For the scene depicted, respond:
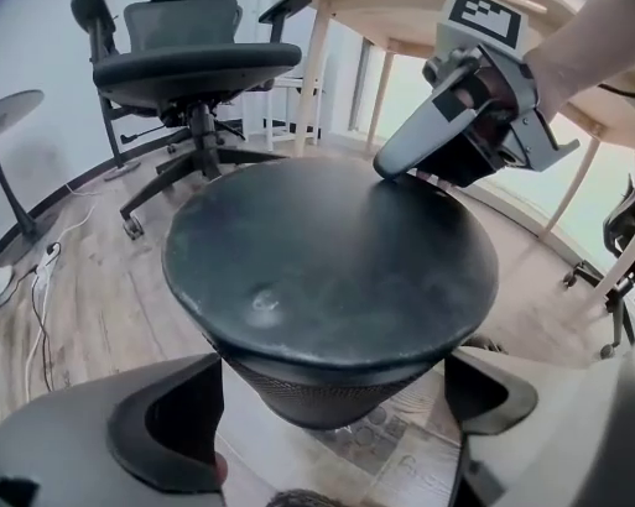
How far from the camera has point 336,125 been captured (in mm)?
1336

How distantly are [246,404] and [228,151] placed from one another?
2.463ft

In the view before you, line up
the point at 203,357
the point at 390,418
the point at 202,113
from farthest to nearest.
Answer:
1. the point at 202,113
2. the point at 390,418
3. the point at 203,357

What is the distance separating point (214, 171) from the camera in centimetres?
56.9

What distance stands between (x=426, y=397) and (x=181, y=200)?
932 millimetres

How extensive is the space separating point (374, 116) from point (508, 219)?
1.018 meters

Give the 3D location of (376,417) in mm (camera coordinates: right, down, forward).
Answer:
(86, 253, 218)

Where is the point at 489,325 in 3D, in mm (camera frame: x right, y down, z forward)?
(416, 175, 325)

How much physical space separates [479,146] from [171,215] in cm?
79.4

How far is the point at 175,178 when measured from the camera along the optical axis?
21.21 inches

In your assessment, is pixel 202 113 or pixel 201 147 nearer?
pixel 202 113

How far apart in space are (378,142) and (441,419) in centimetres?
149.0

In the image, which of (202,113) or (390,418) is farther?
(202,113)

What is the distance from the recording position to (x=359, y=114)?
1.383 m

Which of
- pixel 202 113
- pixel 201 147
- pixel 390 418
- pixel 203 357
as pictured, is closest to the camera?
pixel 203 357

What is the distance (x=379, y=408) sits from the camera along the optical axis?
0.228 metres

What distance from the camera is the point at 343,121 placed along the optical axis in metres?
1.370

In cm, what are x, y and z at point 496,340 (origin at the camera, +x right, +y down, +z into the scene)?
(41.7, 20.4, 29.6)

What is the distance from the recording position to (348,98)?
1.267m

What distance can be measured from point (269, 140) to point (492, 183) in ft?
5.019

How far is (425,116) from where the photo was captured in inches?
3.69

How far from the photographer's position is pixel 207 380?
79 millimetres
